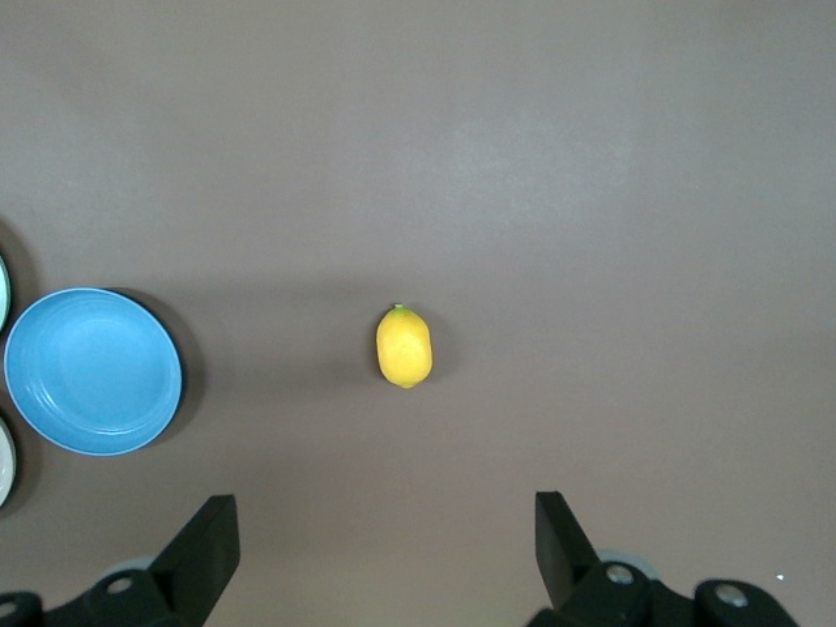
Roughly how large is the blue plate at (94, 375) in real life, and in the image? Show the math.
True size ≈ 19.7 cm
Edges: (29, 307), (157, 436)
Size in the image = √((157 - 29)² + (436 - 307)²) = 182 px
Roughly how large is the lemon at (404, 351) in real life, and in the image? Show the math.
True size ≈ 9.3 cm
Edges: (399, 304), (408, 388)
Size in the image = √((408 - 399)² + (388 - 304)²) = 84 px
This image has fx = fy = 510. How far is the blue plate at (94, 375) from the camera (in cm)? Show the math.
Depth = focal length · true size / size in the image = 510 · 19.7 / 182 = 55.2 cm
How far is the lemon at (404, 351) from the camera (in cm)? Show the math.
Depth = focal length · true size / size in the image = 510 · 9.3 / 84 = 56.5 cm
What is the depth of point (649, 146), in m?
0.556
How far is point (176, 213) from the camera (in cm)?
56.3
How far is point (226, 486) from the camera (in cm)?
62.0
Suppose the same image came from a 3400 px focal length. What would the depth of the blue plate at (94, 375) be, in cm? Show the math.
Depth = focal length · true size / size in the image = 3400 · 19.7 / 182 = 368.0 cm
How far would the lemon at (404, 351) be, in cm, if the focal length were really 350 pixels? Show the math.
Depth = focal length · true size / size in the image = 350 · 9.3 / 84 = 38.8 cm
